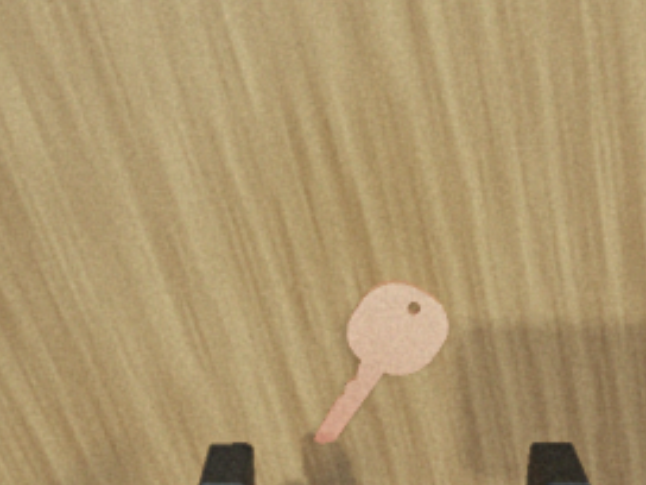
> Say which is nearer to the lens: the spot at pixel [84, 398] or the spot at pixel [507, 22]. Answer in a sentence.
That would be the spot at pixel [507, 22].
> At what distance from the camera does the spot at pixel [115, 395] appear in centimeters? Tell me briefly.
Looks like 25.1 centimeters.
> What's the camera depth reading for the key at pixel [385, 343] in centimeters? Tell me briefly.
Looks like 23.9 centimeters.
